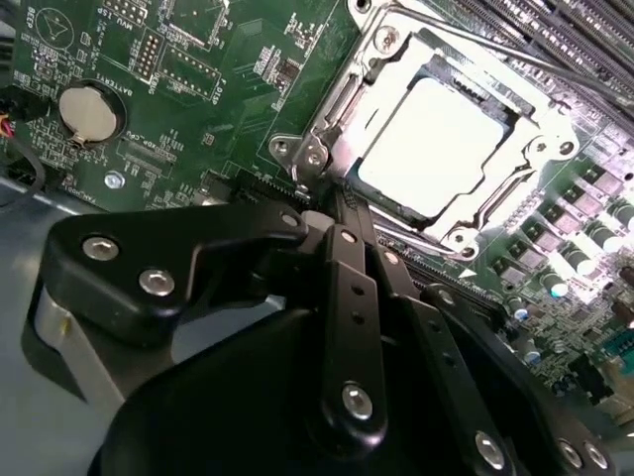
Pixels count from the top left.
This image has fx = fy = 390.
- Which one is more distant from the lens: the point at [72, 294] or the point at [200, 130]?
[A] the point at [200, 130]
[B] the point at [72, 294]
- A
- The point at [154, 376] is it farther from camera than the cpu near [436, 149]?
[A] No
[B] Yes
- A
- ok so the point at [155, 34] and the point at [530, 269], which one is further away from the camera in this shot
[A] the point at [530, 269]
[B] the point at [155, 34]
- A
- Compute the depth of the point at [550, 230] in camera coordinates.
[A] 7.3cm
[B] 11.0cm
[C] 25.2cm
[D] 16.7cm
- D
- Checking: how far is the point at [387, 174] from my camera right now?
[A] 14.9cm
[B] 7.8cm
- A
